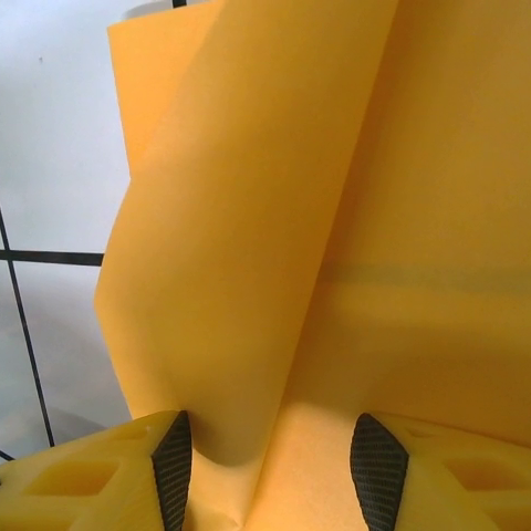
1. In the image, to point at the orange-yellow sheet at column 405, row 166, up or down for the end effector?
Up.
2. what's the forward distance to the orange-yellow sheet at column 405, row 166 from the fingertips along the gripper's axis
[millimetres]
Approximately 6 millimeters.
